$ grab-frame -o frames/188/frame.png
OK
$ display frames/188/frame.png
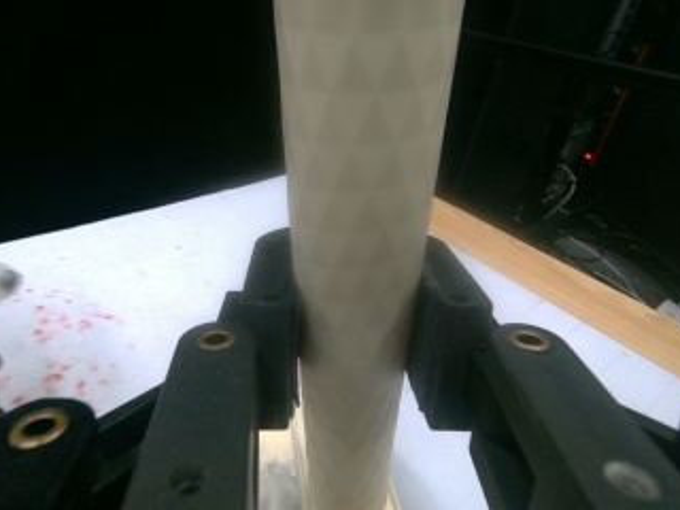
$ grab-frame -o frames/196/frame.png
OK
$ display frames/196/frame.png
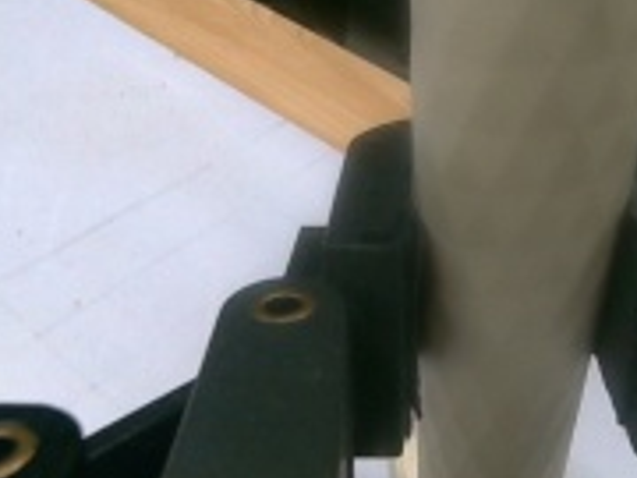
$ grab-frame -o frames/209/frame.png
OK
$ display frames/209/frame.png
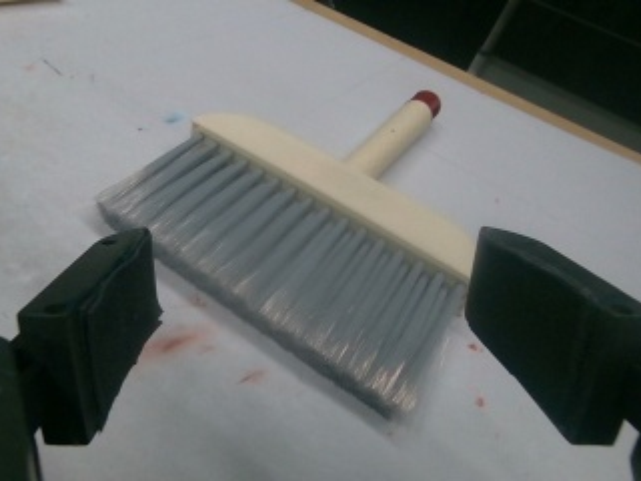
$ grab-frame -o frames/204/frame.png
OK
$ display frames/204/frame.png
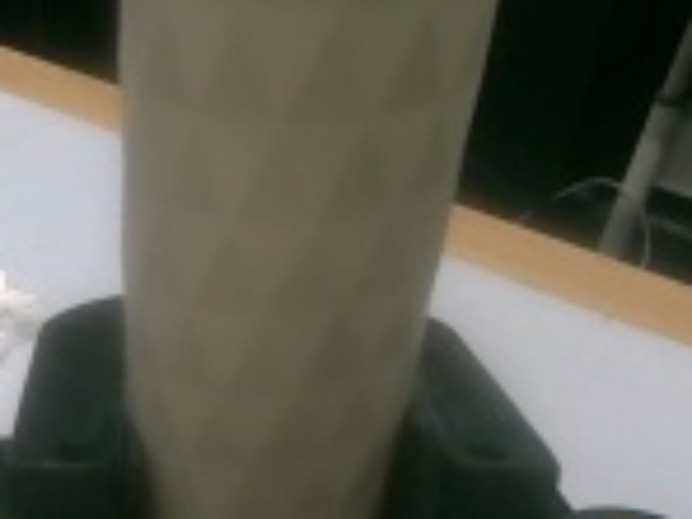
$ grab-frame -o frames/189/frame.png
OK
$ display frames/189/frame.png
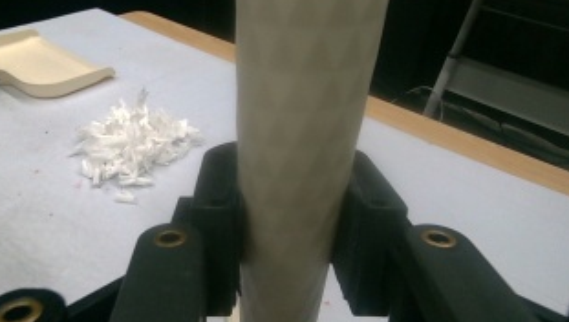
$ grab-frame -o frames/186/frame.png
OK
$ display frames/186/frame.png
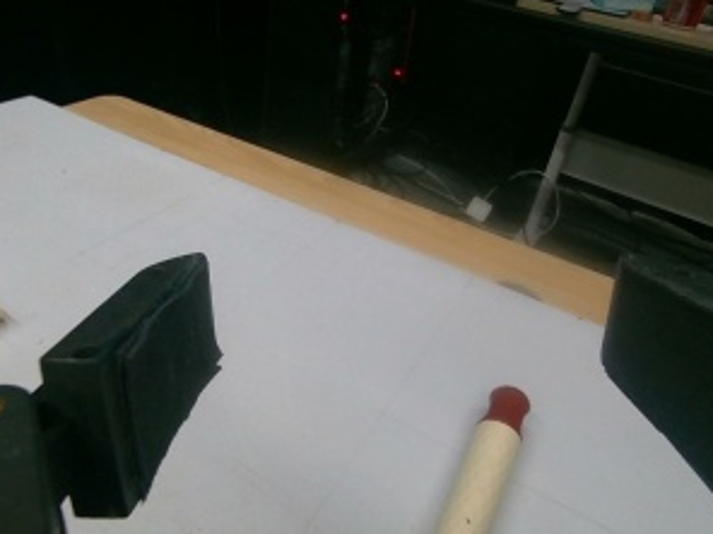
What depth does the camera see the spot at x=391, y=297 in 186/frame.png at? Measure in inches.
14.3 in
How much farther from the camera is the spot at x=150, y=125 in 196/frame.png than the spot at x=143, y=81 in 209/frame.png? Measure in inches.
3.7 in
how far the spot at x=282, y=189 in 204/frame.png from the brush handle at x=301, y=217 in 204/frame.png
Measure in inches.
0.1 in
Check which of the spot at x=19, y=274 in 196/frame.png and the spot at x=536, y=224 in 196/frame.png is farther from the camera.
the spot at x=19, y=274 in 196/frame.png
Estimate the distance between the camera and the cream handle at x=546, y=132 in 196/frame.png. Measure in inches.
2.7 in
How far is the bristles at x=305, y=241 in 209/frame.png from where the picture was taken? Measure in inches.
7.5 in
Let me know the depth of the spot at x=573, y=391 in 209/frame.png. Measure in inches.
3.0 in
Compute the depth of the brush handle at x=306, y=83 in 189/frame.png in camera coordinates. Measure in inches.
2.6 in
